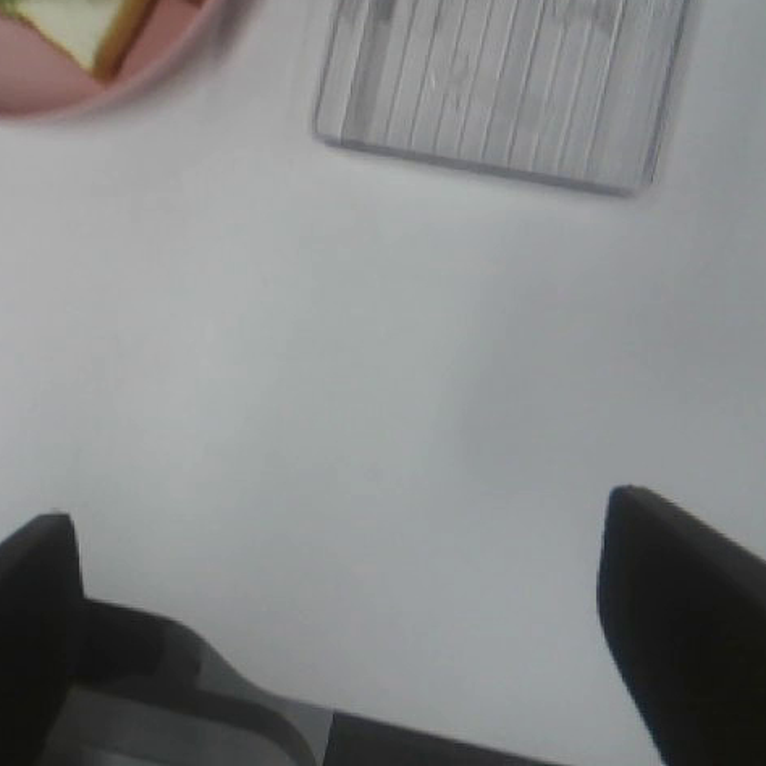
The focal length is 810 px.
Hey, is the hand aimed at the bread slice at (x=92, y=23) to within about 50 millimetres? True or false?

False

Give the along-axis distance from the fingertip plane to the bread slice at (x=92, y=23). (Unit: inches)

10.9 inches

